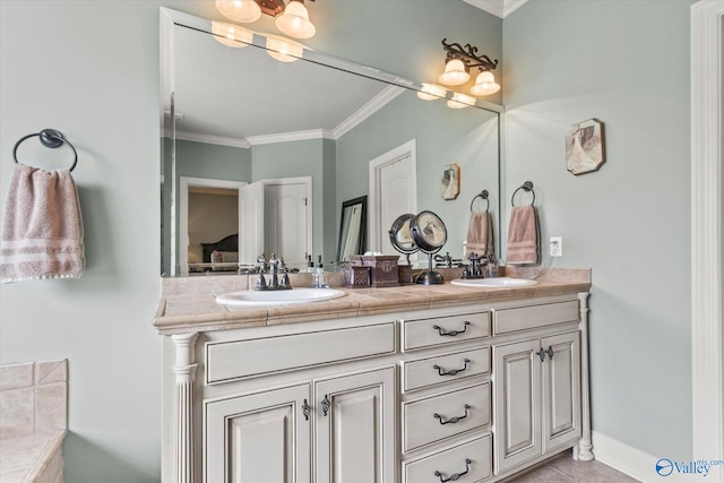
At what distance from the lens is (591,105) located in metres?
1.86

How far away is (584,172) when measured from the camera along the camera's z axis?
1.87 meters

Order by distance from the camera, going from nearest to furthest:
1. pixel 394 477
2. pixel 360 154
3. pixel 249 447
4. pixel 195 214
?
pixel 249 447 → pixel 394 477 → pixel 195 214 → pixel 360 154

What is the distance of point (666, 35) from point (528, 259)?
1.20 metres

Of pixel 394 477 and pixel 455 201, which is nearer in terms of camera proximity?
pixel 394 477

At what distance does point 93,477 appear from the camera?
1.29 meters

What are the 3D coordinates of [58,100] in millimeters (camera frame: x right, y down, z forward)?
(-1095, -510, 1274)

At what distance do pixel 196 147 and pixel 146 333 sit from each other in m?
0.78

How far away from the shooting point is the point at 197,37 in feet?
4.87

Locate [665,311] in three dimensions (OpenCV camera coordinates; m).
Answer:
(1.36, 0.31, 1.58)

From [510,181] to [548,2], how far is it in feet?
3.45

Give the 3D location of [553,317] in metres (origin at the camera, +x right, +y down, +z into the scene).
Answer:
(0.92, 0.36, 1.69)

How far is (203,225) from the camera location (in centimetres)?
151

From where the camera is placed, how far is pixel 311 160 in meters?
1.75

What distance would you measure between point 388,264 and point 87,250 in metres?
1.21

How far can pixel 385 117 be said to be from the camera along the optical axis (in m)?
1.94

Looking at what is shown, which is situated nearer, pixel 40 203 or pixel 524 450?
pixel 40 203

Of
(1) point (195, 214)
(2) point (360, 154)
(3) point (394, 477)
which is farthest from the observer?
(2) point (360, 154)

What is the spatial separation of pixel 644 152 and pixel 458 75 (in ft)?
3.39

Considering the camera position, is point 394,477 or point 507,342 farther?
point 507,342

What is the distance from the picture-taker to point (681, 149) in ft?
5.01

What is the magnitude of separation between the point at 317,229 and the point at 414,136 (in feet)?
2.65

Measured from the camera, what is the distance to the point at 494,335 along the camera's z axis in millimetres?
1475
